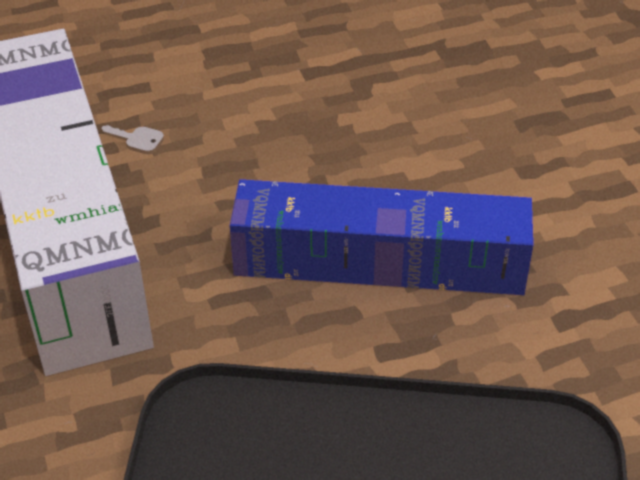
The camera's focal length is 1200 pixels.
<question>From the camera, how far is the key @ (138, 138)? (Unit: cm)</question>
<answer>approx. 82 cm</answer>
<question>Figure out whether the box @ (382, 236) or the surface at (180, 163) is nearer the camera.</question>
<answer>the box @ (382, 236)</answer>
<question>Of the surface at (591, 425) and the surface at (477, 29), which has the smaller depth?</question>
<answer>the surface at (591, 425)</answer>
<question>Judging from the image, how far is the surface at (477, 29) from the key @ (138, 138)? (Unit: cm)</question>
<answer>approx. 27 cm</answer>
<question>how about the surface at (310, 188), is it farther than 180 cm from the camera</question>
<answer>no</answer>
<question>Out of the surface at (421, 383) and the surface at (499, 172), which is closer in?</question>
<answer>the surface at (421, 383)</answer>
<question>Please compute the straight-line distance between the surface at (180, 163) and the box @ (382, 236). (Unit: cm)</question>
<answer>approx. 18 cm</answer>
